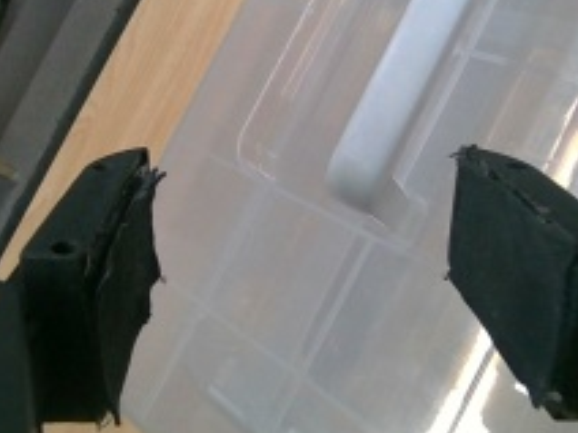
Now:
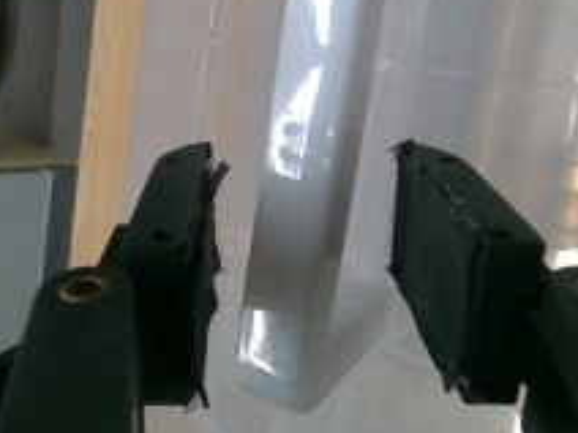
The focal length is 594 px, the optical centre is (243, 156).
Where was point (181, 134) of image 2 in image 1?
[175, 142]
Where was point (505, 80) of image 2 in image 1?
hidden
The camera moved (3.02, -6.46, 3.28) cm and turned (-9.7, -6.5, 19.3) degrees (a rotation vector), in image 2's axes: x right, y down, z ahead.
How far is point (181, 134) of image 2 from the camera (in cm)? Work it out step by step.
Match in image 1: (175, 142)
Lens distortion: small
Without the rotation = (175, 142) rotated by (9.7, 6.5, -19.3) degrees = (223, 55)
Parallax in y = 55 − 134 = -79 px
Pixels from centre = 55 − 156 = -101 px
Depth = (focal length × move down − pixels from centre × move ahead) / parallax = (594 × (-6.46) − (-101) × 3.28) / (-79) = (-3837.24 − (-331.28)) / (-79) = -3505.96 / (-79) = 44.4 cm
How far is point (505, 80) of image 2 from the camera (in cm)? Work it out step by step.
Match in image 1: hidden, so can't triangulate
Estimated depth ≈ 28.5 cm
